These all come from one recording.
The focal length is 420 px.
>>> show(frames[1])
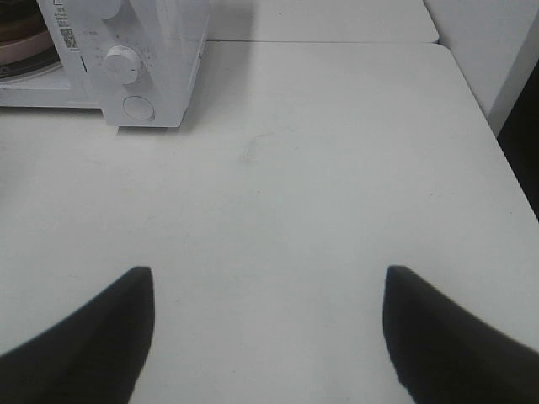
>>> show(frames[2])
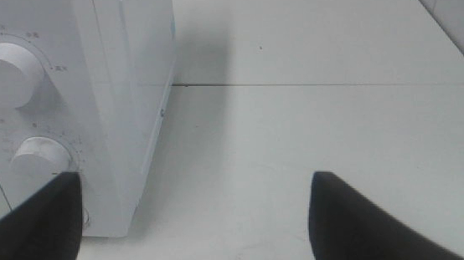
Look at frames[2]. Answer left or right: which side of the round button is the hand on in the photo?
right
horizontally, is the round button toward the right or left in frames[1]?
left
